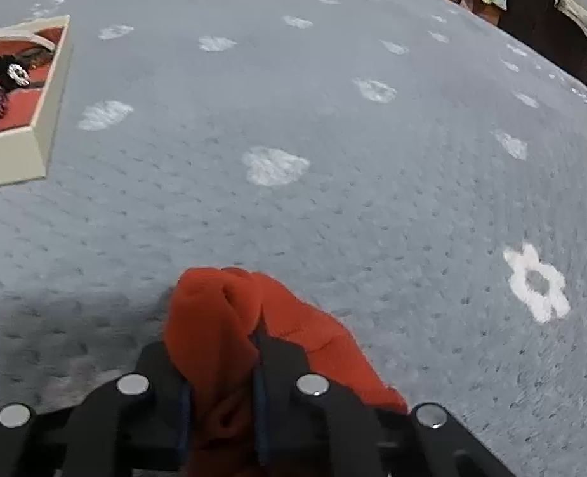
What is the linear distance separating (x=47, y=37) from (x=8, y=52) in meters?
0.04

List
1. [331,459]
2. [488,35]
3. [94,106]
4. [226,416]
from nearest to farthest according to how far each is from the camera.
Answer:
[331,459] → [226,416] → [94,106] → [488,35]

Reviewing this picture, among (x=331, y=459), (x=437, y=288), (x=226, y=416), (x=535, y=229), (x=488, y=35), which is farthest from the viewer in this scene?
(x=488, y=35)

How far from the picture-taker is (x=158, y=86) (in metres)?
0.27

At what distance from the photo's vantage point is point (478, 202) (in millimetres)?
223

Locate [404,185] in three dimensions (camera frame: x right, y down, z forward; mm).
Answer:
(66, -30, 223)

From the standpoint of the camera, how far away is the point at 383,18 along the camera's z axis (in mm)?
508

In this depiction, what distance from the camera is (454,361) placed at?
0.15 metres

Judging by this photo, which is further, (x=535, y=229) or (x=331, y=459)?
(x=535, y=229)

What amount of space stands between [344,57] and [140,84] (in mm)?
201

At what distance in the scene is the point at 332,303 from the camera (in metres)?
0.16

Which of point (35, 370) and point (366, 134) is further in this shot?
point (366, 134)

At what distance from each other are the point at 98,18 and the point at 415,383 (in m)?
0.49

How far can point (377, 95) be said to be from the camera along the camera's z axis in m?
0.30

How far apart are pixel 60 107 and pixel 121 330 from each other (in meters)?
0.19

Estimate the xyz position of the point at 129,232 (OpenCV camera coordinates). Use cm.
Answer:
(-7.4, -0.2, 16.6)

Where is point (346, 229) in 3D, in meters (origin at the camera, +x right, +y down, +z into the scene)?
(0.026, -0.004, 0.189)

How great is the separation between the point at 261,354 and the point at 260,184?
0.408 feet

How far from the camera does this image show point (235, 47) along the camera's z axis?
33.7 centimetres

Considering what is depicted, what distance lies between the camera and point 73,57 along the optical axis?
0.972ft

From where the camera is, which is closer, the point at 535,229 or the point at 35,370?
the point at 35,370

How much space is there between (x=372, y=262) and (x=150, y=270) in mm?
98

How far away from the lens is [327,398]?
78 millimetres
